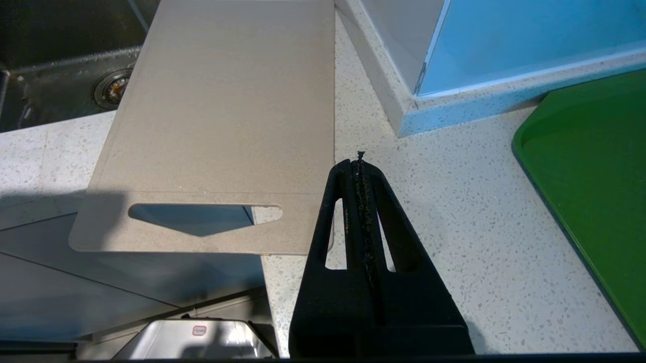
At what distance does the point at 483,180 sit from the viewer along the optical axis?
1.081ft

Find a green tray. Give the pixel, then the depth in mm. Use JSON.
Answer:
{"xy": [596, 191], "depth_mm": 322}

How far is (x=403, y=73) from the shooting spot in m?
0.325

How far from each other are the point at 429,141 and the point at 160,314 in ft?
3.307

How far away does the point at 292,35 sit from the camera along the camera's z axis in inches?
16.79

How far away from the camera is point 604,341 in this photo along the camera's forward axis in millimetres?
254

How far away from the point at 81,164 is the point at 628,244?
0.553 m

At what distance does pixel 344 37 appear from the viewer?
1.402 feet

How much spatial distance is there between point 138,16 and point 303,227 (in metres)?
0.643

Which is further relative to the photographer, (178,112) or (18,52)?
(18,52)

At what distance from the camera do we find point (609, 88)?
0.353 m

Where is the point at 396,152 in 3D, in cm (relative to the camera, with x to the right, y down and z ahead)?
(7.6, -3.3, 34.7)

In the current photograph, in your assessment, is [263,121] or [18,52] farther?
[18,52]

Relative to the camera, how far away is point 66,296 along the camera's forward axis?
0.644 meters

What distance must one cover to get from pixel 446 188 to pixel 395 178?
0.051 meters

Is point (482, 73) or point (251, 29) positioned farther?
point (251, 29)

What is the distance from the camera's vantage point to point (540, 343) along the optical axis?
255mm

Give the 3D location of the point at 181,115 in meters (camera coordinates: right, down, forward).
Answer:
(-0.166, -0.077, 0.369)
